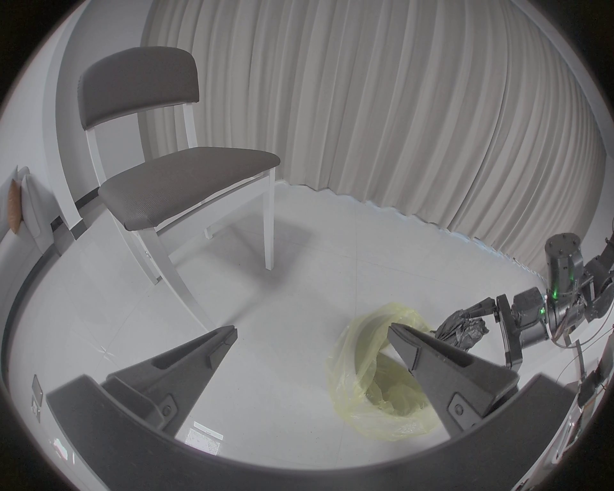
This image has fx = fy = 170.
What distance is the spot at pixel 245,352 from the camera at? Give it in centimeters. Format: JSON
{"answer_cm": 41.6}
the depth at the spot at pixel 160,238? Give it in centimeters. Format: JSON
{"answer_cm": 19.0}
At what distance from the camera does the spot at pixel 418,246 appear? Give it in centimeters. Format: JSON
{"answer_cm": 93.4}
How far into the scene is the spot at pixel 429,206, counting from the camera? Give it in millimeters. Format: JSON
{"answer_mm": 1158}
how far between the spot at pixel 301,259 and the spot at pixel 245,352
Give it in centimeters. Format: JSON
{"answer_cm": 43.2}
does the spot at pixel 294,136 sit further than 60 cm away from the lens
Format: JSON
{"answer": true}
